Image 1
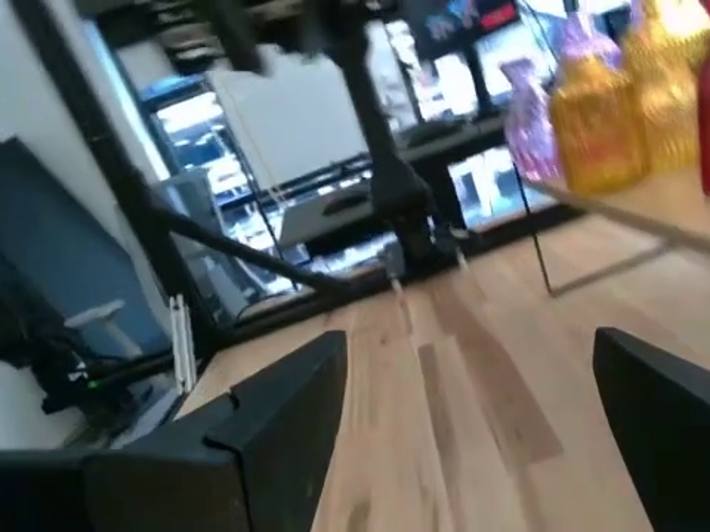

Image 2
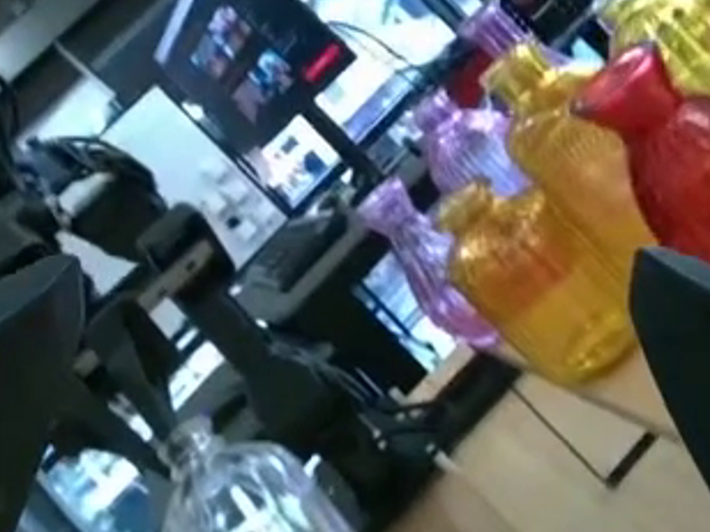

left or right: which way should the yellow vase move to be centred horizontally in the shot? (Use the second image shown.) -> left
